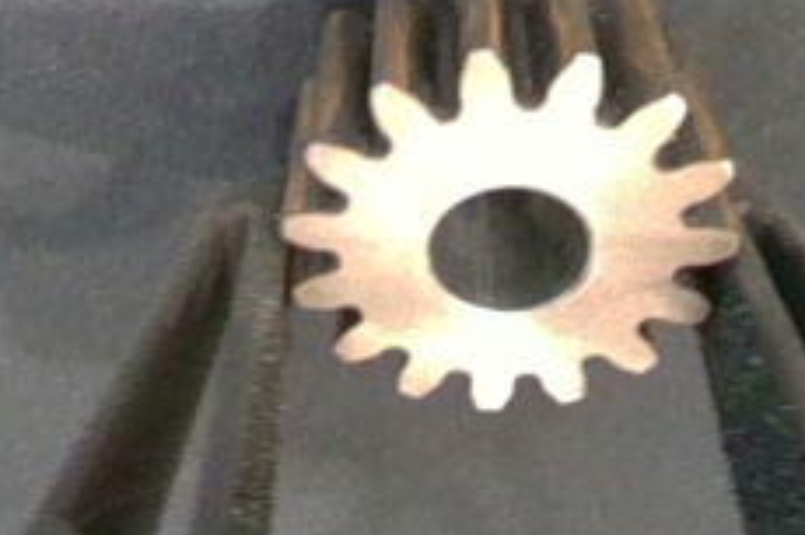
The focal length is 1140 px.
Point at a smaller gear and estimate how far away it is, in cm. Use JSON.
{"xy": [498, 236], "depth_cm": 11.8}
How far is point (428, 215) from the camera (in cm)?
10.3
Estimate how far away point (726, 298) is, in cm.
10.5
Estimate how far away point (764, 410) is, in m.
0.094
